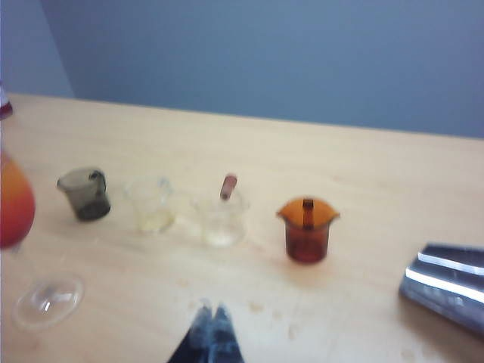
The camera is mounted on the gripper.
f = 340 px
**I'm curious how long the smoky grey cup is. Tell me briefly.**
The overall length of the smoky grey cup works out to 80 millimeters.

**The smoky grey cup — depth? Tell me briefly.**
In camera coordinates, the smoky grey cup has a depth of 478 millimeters.

